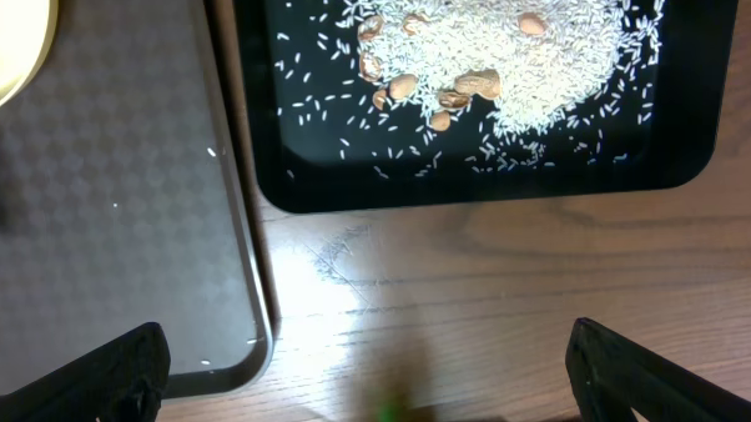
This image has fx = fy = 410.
Q: How far across, left or right, is the black tray located at [666, 146] from the jaws?
(1) right: 8.0 inches (2) left: 8.0 inches
A: 1
Q: Forward distance along the approach axis, fingertips to the black tray located at [666, 146]?
(1) 14.7 inches (2) 7.5 inches
A: 2
